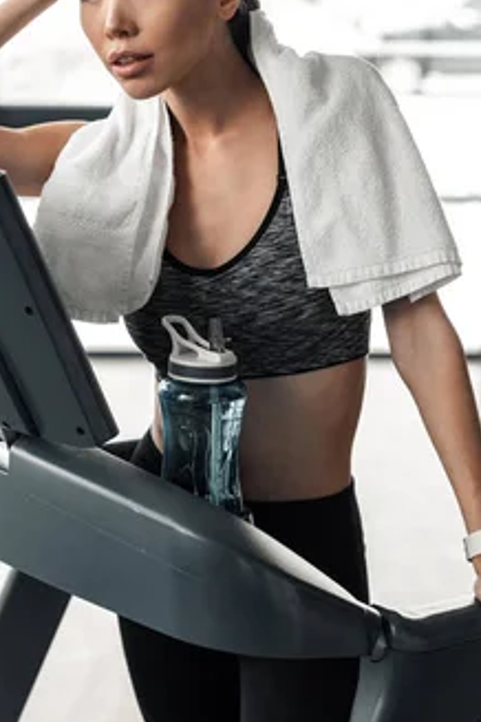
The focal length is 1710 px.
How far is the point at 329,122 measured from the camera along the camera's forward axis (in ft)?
4.84

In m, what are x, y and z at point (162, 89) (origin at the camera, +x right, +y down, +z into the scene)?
(-0.07, -0.23, 1.45)

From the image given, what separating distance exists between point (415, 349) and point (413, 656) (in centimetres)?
34

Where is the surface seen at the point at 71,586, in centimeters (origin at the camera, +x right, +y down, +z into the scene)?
(-13, 17, 131)

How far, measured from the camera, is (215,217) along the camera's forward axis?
1560 millimetres

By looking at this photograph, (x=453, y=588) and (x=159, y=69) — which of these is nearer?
(x=159, y=69)

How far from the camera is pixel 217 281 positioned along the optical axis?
1.54 metres

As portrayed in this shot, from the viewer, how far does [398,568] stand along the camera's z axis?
12.1ft

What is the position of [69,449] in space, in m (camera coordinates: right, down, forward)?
(-0.13, 0.07, 1.32)

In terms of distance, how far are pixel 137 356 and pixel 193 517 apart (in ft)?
14.7

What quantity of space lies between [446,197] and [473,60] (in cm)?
45

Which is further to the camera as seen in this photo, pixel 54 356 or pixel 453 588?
pixel 453 588

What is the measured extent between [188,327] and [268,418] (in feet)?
0.69

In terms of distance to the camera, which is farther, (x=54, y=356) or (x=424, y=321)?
(x=424, y=321)

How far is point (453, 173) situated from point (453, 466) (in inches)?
166

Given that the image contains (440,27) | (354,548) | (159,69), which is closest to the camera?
(159,69)

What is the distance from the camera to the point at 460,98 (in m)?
5.59

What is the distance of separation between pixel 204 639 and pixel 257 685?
26cm

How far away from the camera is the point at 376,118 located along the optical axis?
1.49 meters

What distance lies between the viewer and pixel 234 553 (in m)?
1.21

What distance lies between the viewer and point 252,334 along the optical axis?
5.09 ft

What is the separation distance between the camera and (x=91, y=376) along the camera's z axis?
1.25 m

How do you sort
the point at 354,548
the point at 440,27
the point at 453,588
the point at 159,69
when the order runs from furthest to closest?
1. the point at 440,27
2. the point at 453,588
3. the point at 354,548
4. the point at 159,69
